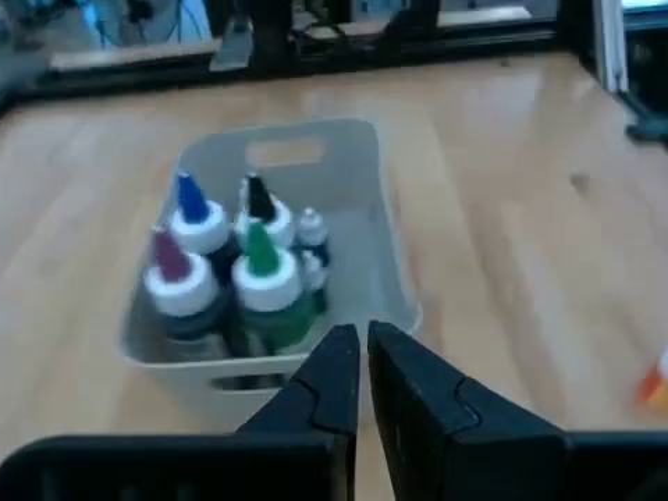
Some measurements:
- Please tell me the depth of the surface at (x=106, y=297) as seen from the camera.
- about 331 millimetres
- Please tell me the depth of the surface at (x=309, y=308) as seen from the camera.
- about 215 millimetres
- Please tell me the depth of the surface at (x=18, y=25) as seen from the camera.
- about 3656 millimetres
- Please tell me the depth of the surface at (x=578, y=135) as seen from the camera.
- about 439 millimetres
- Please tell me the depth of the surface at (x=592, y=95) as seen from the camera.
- about 497 millimetres
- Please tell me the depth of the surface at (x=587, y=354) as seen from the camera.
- about 268 millimetres
